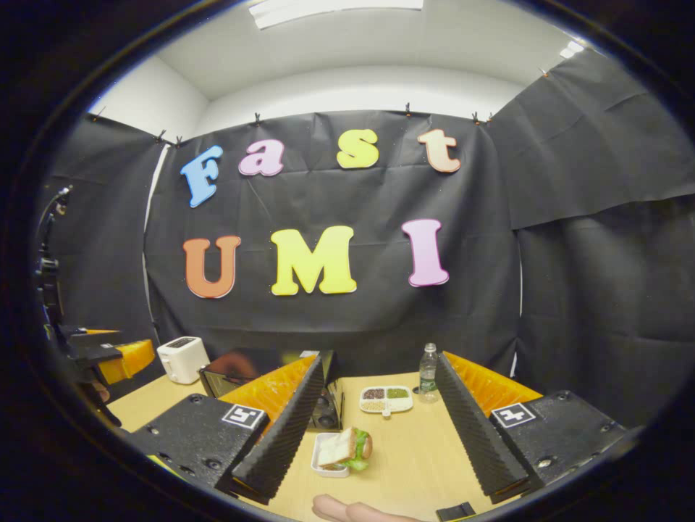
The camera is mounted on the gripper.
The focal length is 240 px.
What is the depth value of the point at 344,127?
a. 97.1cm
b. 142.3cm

a. 97.1cm

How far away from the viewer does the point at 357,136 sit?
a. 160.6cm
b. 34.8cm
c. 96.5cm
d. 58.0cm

c. 96.5cm

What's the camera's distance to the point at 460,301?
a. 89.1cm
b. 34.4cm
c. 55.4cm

a. 89.1cm

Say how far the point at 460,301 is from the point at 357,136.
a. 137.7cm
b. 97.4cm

b. 97.4cm

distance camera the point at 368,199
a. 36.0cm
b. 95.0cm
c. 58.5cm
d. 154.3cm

b. 95.0cm

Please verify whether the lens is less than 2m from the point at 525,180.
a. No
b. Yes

b. Yes

